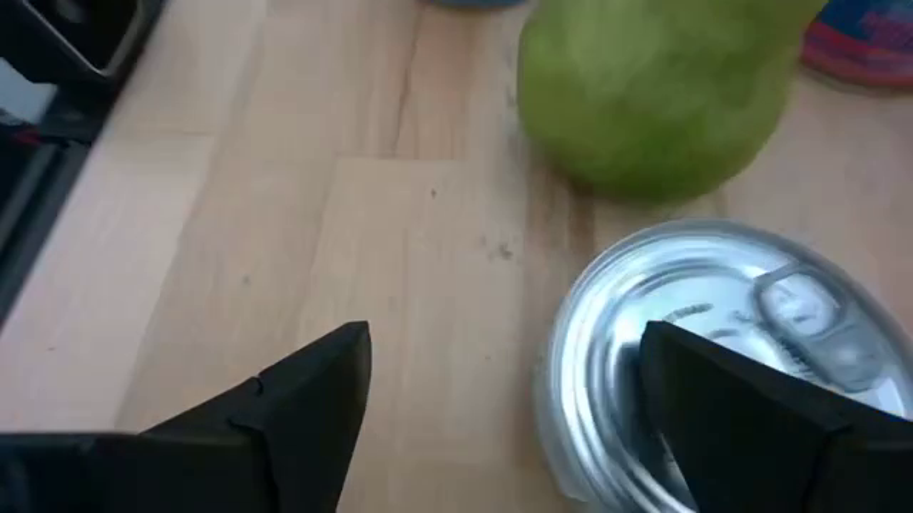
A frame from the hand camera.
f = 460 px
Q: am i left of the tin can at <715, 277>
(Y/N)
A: Y.
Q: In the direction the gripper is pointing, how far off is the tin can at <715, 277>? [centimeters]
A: 1.1 centimeters.
